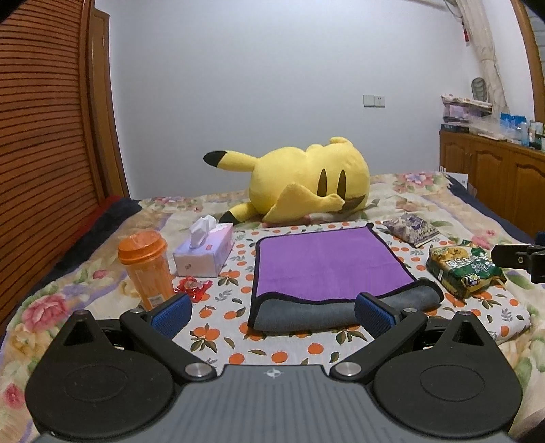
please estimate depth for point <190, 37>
approx. 138.0 centimeters

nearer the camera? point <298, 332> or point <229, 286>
point <298, 332>

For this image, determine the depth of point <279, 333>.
approx. 35.0 centimeters

